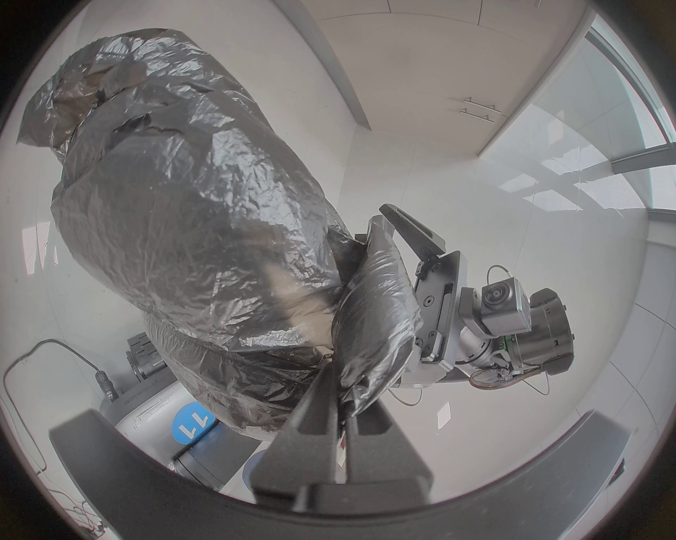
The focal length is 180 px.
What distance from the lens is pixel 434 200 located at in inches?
35.90

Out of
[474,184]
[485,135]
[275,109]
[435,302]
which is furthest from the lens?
[474,184]

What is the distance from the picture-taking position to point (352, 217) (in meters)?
1.096

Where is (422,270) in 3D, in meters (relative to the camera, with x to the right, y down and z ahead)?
(0.083, -0.001, 0.171)

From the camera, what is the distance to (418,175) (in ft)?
3.012

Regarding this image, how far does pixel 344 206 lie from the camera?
3.618 ft

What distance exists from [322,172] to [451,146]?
75.8 cm

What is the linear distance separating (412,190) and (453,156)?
0.320m

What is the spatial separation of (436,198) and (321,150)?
0.662 m

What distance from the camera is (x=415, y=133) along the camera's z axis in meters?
0.840

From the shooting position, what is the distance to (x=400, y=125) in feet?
2.683

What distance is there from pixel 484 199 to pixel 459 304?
1.079 metres

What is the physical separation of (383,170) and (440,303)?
107.3 centimetres

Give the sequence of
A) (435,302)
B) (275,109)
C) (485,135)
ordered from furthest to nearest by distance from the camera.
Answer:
1. (485,135)
2. (275,109)
3. (435,302)

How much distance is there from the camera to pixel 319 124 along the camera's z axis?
66.9 centimetres

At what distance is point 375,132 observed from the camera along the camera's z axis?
955mm

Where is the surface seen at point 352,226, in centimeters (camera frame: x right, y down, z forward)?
(8.8, -27.3, 109.7)

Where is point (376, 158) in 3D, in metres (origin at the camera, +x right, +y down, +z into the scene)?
(0.229, -0.683, 0.983)

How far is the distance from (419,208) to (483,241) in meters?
0.410

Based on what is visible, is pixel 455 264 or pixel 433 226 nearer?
pixel 455 264

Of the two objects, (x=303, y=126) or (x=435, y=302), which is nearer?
(x=435, y=302)

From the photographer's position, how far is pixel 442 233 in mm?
915
